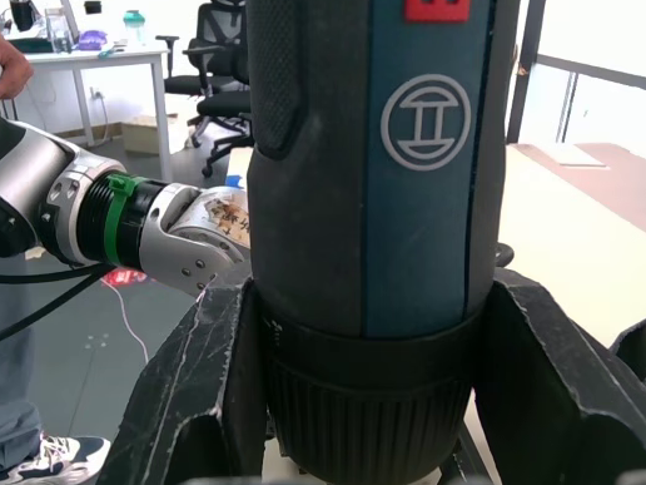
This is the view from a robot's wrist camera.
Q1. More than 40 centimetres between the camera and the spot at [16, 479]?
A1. yes

